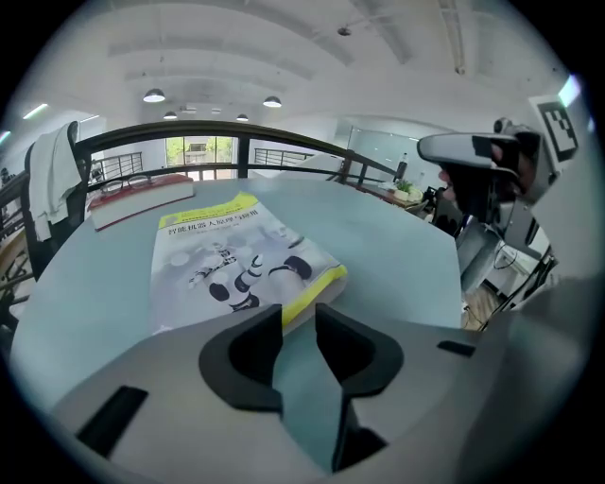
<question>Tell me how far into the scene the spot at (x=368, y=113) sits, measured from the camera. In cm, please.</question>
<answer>~272.1 cm</answer>
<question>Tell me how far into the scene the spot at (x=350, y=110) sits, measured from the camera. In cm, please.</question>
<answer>~298.5 cm</answer>
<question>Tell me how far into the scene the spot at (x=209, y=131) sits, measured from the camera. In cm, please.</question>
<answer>~52.9 cm</answer>
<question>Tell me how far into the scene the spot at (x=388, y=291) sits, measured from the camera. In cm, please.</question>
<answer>~18.0 cm</answer>
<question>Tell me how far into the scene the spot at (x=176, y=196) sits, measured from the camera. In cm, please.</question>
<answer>~30.1 cm</answer>
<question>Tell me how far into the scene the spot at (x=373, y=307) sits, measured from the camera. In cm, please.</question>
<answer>~15.6 cm</answer>
